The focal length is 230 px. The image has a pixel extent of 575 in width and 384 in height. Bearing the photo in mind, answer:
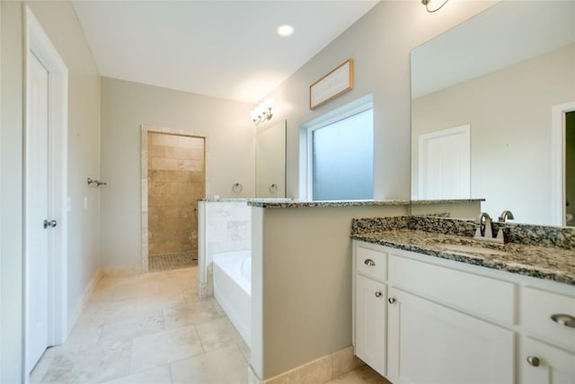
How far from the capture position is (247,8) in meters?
1.98

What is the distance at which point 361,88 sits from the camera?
2.08m

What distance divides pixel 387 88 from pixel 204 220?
2.13m

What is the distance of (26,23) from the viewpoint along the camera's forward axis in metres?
1.17

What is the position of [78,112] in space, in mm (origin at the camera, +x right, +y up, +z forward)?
(-1875, 710, 2084)

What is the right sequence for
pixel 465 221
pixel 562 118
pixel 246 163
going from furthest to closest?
1. pixel 246 163
2. pixel 465 221
3. pixel 562 118

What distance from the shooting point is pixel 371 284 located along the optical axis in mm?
1313

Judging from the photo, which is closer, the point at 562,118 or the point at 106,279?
the point at 562,118

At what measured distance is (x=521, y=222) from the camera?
46.8 inches

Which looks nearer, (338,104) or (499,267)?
(499,267)

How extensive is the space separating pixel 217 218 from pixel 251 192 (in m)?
1.53

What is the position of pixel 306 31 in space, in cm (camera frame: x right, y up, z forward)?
(19, 156, 225)

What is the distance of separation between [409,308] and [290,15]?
7.82 feet

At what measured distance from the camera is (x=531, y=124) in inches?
45.1

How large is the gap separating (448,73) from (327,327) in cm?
176

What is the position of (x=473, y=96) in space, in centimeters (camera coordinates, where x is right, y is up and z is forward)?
(110, 56, 136)

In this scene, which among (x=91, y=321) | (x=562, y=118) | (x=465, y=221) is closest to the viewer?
(x=562, y=118)

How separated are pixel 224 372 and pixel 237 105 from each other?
359 cm

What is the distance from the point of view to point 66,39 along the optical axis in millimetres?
1805

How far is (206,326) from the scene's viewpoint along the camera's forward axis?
191 cm

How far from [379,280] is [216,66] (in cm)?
291

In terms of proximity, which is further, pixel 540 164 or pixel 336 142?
pixel 336 142

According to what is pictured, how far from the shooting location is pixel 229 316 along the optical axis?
79.9 inches
